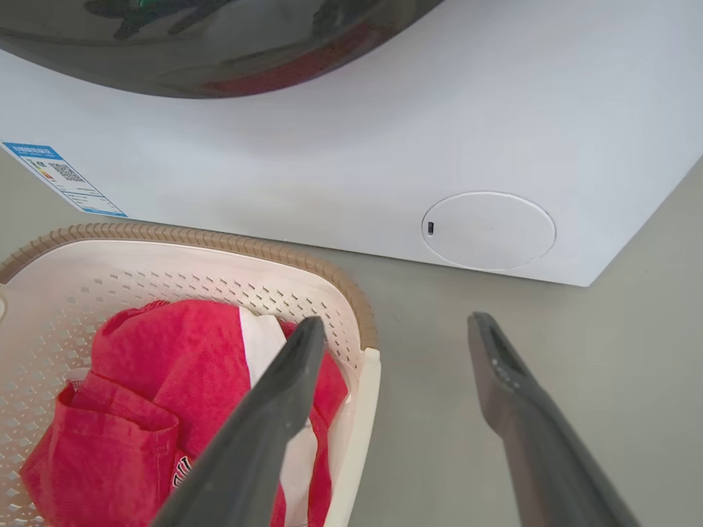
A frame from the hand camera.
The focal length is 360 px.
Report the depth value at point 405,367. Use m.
0.323 metres
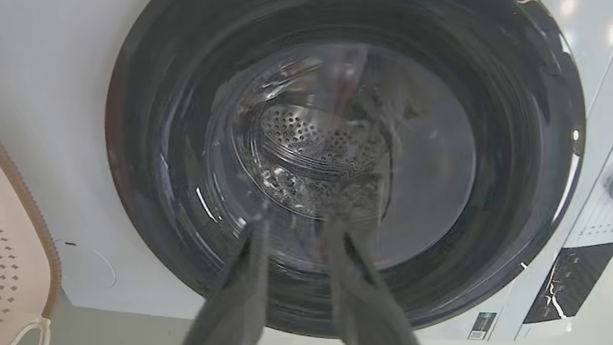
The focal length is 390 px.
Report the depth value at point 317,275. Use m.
0.531 metres
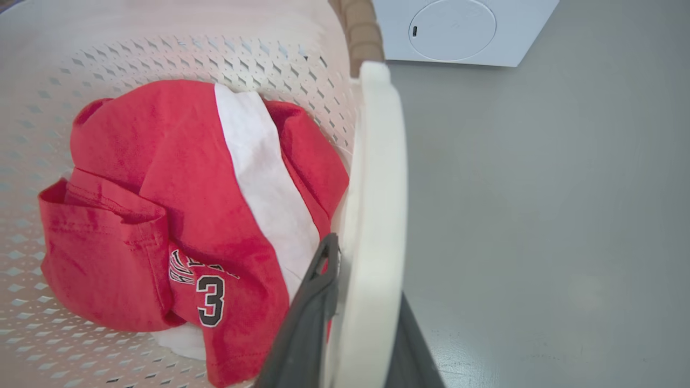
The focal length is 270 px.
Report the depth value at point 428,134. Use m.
0.231 metres
